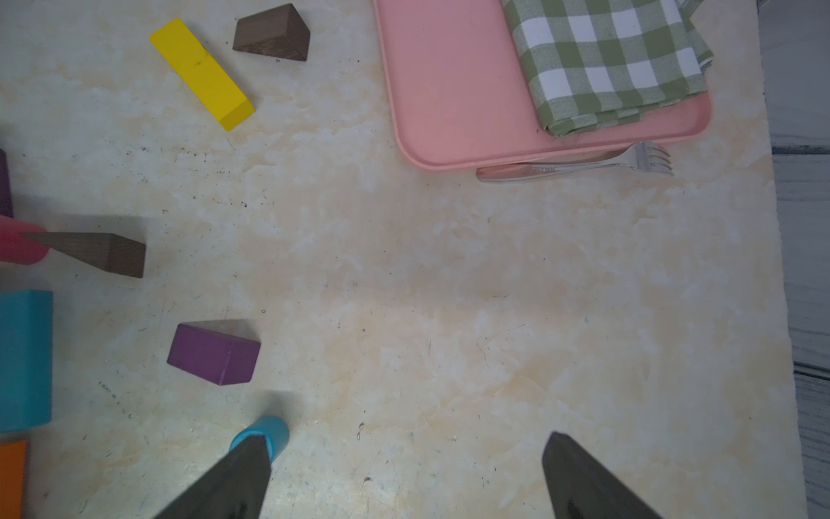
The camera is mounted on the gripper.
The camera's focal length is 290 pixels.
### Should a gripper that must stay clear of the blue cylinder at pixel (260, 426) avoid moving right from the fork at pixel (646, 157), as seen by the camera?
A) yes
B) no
B

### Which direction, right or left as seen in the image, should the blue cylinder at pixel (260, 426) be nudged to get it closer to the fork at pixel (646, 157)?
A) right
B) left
A

